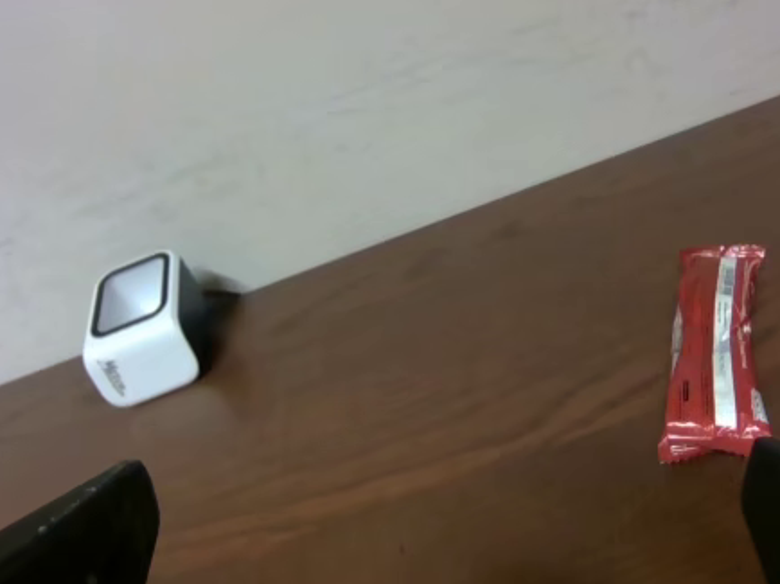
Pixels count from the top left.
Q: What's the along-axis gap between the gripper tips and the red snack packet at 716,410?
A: 16.2 centimetres
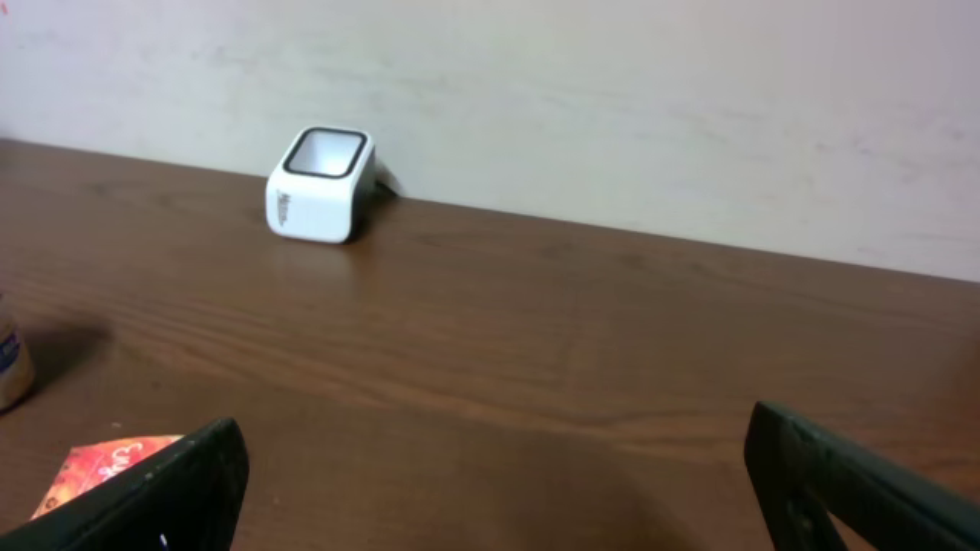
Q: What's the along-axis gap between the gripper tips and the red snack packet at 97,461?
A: 10.5 centimetres
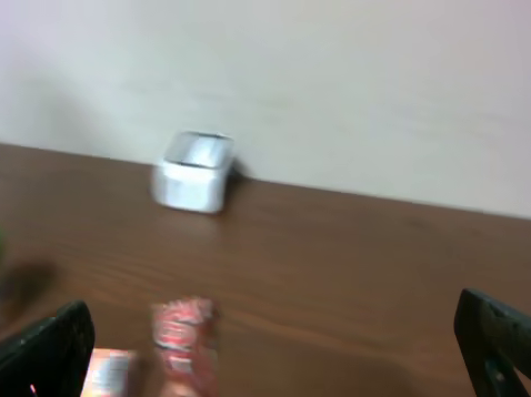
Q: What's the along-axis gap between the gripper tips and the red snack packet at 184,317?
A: 16.4 centimetres
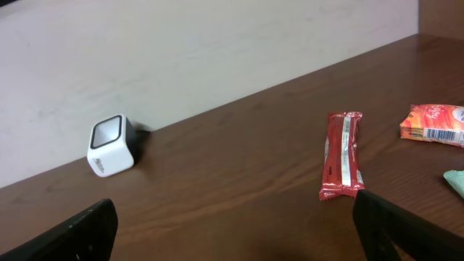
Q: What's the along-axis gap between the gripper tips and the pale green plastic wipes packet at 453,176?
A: 12.6 centimetres
